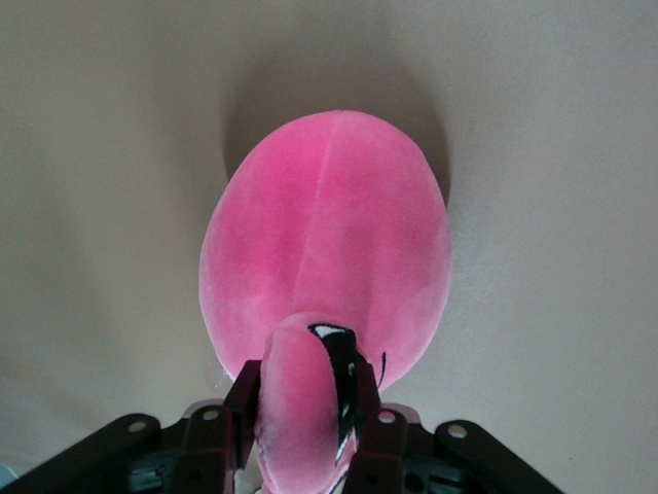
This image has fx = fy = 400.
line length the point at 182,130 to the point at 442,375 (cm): 28.3
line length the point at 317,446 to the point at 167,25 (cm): 24.3
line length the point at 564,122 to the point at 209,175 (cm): 22.7
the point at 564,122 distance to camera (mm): 211
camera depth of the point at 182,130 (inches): 10.7
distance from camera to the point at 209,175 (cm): 28.7
